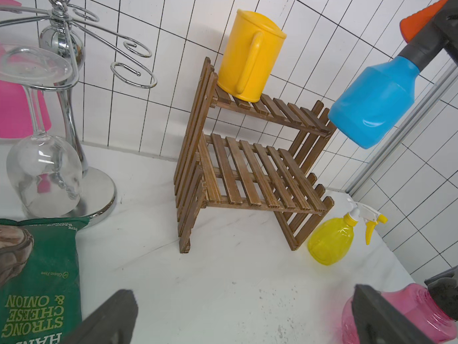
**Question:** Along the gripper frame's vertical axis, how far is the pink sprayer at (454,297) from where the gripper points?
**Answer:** Down: 0.20 meters

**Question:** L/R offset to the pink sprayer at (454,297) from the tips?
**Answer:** Right: 0.30 meters

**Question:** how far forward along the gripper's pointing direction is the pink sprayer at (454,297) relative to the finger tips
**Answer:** Approximately 0.14 meters

